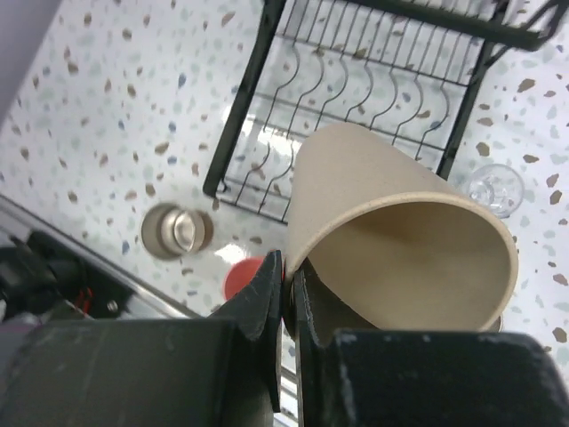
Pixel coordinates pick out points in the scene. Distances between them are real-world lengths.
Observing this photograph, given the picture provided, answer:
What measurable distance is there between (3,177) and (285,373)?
0.563 metres

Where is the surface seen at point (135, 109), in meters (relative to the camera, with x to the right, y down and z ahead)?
(-0.245, -0.172, 0.547)

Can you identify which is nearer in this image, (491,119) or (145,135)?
(491,119)

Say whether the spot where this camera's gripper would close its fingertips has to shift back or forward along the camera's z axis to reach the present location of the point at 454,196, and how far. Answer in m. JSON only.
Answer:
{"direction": "back", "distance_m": 0.044}

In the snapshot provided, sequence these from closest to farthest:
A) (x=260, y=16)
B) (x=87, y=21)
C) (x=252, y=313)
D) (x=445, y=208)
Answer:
(x=252, y=313) < (x=445, y=208) < (x=260, y=16) < (x=87, y=21)

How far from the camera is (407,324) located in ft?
0.516

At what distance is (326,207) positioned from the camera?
0.397 feet

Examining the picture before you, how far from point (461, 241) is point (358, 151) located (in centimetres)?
6.1

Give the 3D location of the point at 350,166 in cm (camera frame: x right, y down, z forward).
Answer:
(2.5, -2.2, 14.5)

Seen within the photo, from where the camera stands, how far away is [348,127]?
21.7 cm

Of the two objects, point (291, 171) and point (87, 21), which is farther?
point (87, 21)

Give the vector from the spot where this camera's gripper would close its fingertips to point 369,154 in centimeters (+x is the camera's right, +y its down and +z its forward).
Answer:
(3.6, -4.7, 0.8)

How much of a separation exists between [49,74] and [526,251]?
77.6 centimetres

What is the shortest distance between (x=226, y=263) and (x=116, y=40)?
1.307 ft

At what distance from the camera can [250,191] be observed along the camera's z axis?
51.8cm

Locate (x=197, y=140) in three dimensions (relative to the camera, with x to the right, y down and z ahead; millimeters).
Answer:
(-143, -118, 532)

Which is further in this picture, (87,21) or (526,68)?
(87,21)

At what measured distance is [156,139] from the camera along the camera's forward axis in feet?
1.774

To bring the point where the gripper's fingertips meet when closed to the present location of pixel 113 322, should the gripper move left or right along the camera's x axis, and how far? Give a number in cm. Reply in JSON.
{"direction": "left", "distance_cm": 1.6}

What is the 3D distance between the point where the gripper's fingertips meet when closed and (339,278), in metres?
0.047

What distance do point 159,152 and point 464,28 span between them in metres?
0.440

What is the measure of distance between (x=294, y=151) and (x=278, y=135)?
3.4 cm

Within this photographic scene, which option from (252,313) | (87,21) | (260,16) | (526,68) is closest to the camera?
(252,313)

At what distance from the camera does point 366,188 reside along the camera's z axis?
119 millimetres

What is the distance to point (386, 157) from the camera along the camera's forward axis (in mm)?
149

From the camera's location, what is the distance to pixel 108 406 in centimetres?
2.9

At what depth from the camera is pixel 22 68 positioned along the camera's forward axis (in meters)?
0.585
